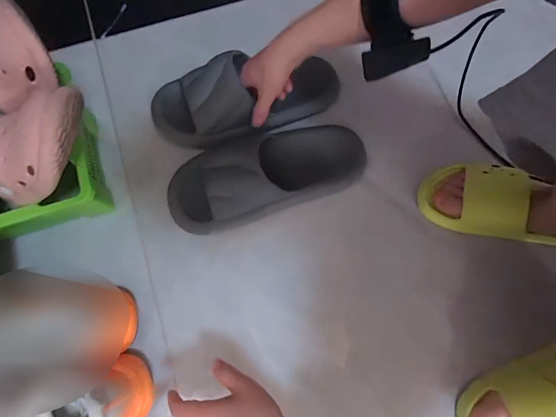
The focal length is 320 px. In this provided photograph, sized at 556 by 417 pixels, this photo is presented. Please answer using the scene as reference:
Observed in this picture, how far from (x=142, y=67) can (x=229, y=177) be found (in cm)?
29.3

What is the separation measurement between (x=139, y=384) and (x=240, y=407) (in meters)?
0.172

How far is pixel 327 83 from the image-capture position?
1.717ft

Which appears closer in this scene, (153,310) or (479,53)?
(153,310)

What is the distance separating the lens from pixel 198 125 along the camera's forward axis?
49.6 cm

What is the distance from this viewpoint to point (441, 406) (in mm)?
436

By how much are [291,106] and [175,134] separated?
0.192m

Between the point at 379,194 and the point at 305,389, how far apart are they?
310mm

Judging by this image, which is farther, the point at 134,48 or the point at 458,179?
the point at 134,48

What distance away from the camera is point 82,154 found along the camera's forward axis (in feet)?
1.331

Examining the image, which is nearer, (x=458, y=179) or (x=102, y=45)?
(x=458, y=179)

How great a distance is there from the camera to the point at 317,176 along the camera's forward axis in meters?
0.482

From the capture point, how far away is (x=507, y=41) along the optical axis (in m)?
0.589

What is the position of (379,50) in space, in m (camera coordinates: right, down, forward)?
(0.111, -0.172, 0.346)

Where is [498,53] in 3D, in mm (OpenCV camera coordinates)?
(427, -299, 612)

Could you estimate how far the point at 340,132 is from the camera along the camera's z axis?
20.45 inches

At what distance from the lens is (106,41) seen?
564 millimetres

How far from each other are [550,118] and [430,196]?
0.294 m

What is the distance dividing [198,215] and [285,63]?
240 millimetres

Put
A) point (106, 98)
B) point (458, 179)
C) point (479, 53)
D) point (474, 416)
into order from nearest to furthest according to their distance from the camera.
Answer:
point (474, 416) < point (458, 179) < point (106, 98) < point (479, 53)

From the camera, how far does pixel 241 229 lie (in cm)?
49.8

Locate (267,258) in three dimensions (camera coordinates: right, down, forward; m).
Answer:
(-0.016, 0.080, 0.501)

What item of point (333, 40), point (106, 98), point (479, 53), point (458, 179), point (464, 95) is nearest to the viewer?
point (333, 40)
